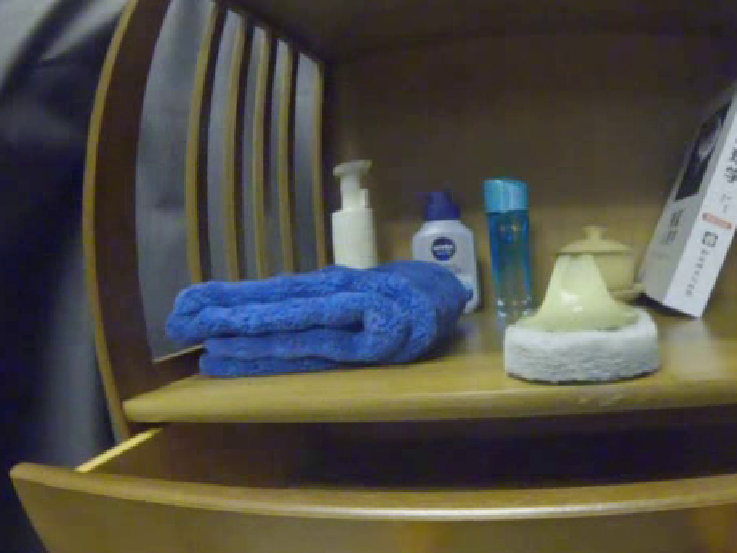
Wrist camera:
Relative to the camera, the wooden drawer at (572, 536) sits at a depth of 11 cm.
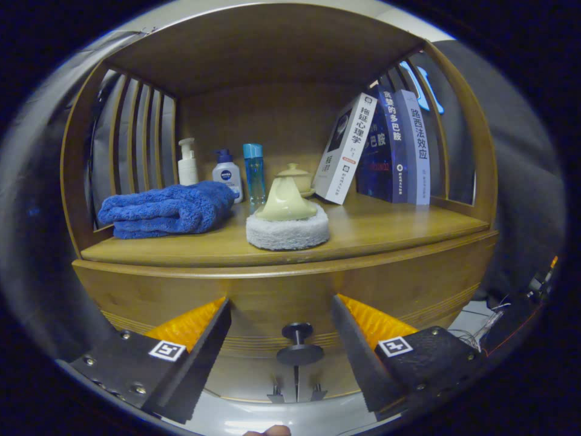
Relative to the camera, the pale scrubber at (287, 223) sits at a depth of 16 cm.
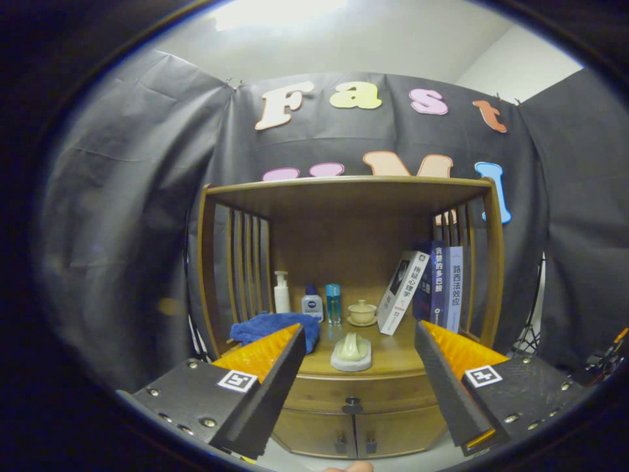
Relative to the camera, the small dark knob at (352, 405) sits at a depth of 27 cm.
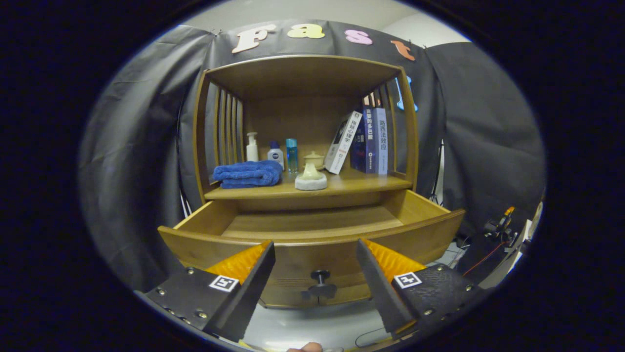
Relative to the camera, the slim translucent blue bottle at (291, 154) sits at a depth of 58 cm.
